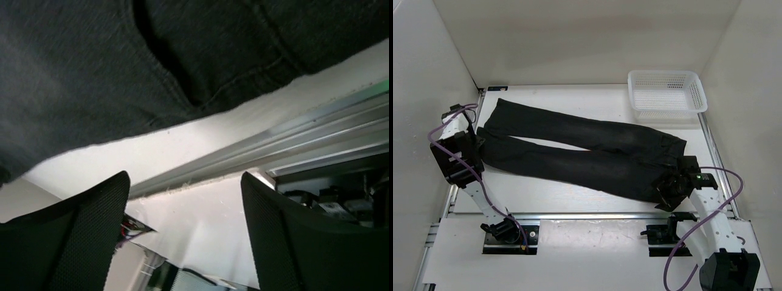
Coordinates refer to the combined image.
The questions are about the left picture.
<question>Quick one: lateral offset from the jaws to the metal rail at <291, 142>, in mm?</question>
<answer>Right: 80 mm.</answer>
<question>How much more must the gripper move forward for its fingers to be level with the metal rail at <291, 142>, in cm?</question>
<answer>3.8 cm.</answer>
